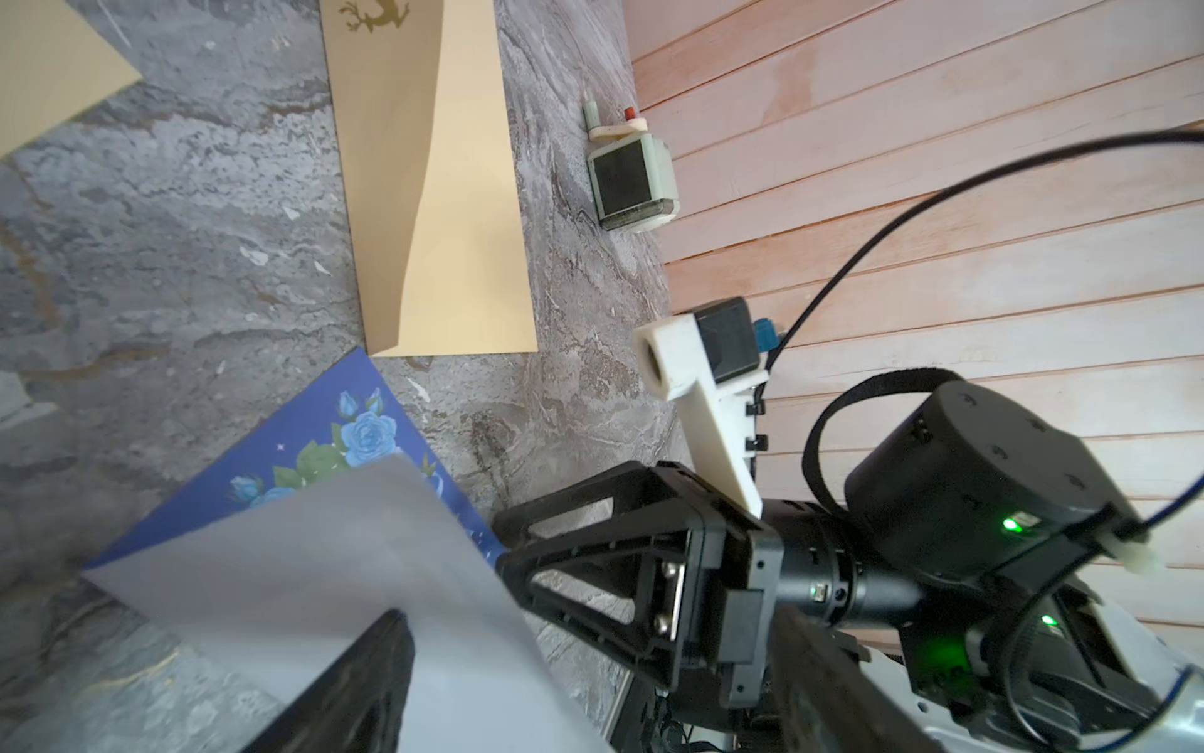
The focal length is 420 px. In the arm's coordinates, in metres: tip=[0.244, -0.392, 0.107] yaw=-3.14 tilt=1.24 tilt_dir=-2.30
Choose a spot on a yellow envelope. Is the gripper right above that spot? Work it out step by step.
Yellow envelope: at (461, 221)
Where the gripper would land: (341, 597)
Offset right in the picture ≈ 0.028 m
Offset up in the picture ≈ 0.150 m
Picture right, in the arm's axes = (cos(yaw), sin(yaw)) = (cos(-3.14), sin(-3.14)) = (-1.000, -0.002)
Picture up, in the arm's axes = (-sin(yaw), cos(yaw)) = (0.002, -1.000)
Move = offset right × picture right + offset up × picture up = 0.028 × (-1.000, -0.002) + 0.150 × (0.002, -1.000) = (-0.028, -0.150) m
New position = tip + move = (0.244, -0.392) + (-0.028, -0.150) = (0.216, -0.542) m
Distance to move = √((-0.028)² + (-0.150)²) = 0.153 m
Lined up (within 0.02 m)? 0.153 ≥ 0.02, so no
